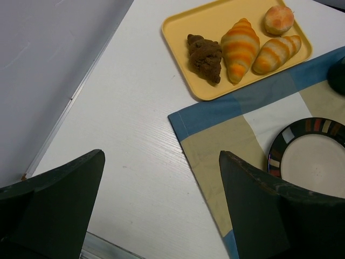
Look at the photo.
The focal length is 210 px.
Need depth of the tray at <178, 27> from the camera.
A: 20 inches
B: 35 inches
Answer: A
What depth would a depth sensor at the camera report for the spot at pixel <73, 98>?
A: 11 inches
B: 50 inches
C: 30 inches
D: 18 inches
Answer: D
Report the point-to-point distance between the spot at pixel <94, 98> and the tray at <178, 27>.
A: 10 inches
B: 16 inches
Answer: A
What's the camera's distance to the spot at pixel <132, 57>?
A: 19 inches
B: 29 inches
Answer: A
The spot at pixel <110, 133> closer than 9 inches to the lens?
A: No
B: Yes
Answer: A
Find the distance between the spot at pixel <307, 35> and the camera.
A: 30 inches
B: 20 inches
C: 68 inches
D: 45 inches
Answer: B
